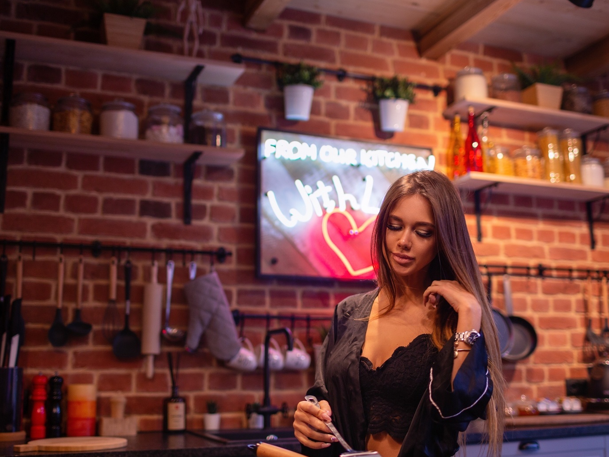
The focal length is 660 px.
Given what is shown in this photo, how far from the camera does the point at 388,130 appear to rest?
10.6 ft

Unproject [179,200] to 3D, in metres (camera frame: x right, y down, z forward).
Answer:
(-0.55, -0.12, 2.91)

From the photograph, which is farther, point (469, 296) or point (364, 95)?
point (364, 95)

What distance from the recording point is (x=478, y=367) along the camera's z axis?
53.0 inches

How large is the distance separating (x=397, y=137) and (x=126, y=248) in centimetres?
147

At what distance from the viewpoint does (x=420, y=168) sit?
331cm

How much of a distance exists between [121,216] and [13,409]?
0.87m

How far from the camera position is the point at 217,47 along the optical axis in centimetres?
310

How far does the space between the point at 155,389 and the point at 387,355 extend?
1.38 meters

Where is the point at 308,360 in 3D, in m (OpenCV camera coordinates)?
(0.02, 0.59, 2.91)

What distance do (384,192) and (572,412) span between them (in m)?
1.43

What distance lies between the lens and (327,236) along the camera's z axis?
308 cm

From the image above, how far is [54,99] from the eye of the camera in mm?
2797

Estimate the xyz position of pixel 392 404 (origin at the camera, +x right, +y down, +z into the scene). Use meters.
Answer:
(0.21, 0.43, 1.58)

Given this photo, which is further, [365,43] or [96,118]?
[365,43]

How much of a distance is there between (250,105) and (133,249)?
2.87 feet

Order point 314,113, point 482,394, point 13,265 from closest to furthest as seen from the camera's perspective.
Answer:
point 482,394, point 13,265, point 314,113

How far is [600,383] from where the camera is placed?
3281 millimetres

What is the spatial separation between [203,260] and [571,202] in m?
2.11

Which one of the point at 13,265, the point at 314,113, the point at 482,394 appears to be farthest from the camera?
the point at 314,113

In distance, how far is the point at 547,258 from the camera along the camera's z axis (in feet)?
11.6

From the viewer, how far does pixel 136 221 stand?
9.26ft

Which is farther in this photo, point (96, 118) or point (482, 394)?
point (96, 118)
